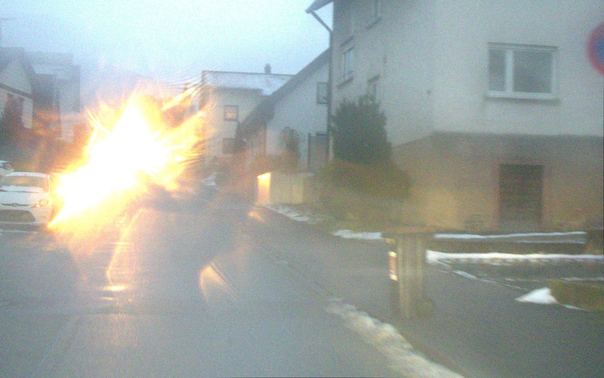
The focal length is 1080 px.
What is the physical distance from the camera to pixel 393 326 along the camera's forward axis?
34.9ft

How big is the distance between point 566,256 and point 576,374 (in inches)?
467

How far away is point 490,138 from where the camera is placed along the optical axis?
26.5m

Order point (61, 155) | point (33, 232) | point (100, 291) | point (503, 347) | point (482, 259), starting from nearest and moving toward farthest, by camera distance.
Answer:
1. point (503, 347)
2. point (100, 291)
3. point (482, 259)
4. point (33, 232)
5. point (61, 155)

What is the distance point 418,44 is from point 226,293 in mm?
15883

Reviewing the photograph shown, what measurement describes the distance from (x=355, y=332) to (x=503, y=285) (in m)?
5.65

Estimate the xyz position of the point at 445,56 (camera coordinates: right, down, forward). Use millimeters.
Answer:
(3585, -3136, 26538)

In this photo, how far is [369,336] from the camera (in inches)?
420

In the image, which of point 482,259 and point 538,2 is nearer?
point 482,259

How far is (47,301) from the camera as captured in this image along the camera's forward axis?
12.9 meters

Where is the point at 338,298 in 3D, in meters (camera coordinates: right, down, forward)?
(0.50, 1.48, 14.12)

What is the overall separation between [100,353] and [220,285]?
5.75m

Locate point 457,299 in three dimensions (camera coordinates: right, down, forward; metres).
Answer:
(1.99, 1.43, 13.64)

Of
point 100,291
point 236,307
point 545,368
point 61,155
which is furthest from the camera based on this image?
point 61,155

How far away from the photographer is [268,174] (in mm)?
50882

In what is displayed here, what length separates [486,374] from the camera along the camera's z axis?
8.21 metres

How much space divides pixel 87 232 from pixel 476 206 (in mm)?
9544

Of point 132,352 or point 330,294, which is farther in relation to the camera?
point 330,294

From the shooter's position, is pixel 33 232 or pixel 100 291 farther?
pixel 33 232

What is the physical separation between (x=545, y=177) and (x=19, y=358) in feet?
64.7

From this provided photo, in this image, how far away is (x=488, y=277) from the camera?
17.0 m

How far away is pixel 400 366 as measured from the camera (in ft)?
29.1

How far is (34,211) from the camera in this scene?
26.3 m
